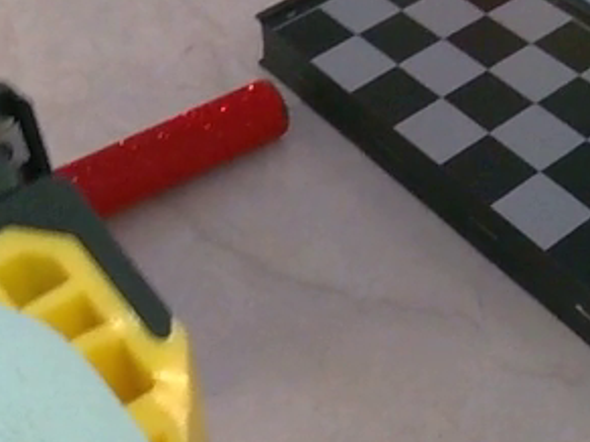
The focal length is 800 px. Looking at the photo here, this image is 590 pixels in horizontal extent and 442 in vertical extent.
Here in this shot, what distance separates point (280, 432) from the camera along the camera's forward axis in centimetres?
40.7

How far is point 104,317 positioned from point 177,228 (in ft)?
1.196

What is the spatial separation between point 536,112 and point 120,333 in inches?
16.19

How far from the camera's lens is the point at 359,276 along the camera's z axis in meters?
0.469

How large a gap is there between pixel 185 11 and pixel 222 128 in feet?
0.557

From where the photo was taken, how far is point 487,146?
47.7cm

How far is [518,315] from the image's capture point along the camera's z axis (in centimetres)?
45.1

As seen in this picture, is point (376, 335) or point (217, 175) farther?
point (217, 175)

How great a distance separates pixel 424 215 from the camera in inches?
19.60

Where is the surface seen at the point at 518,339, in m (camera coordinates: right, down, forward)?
(0.123, 0.066, 0.441)

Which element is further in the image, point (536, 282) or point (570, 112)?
point (570, 112)

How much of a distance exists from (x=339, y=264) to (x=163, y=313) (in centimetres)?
34.3

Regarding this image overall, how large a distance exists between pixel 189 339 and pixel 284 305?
0.191 feet

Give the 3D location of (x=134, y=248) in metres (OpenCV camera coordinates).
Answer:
(-0.098, 0.017, 0.485)

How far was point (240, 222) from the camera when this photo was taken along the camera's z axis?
0.497 meters

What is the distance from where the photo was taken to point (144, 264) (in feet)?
1.561

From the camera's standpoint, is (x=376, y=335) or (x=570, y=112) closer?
(x=376, y=335)

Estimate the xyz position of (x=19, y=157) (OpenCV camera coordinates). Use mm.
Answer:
(-59, -14, 171)

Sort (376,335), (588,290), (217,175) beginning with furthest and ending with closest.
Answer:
(217,175) → (376,335) → (588,290)

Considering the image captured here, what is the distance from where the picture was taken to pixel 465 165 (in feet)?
1.537

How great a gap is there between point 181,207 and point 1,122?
33.7cm

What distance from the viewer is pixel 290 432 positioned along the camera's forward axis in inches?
16.01

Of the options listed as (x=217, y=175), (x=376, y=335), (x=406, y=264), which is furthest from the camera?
(x=217, y=175)
